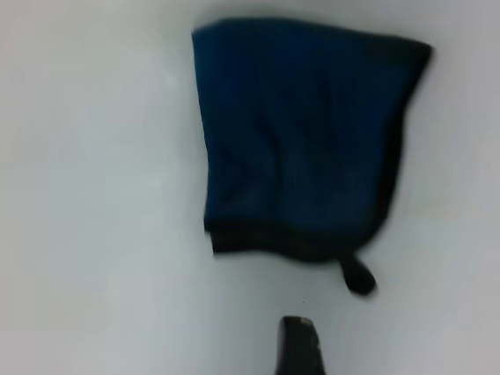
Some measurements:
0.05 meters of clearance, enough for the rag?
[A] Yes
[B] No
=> B
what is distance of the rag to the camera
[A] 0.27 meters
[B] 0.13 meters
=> A
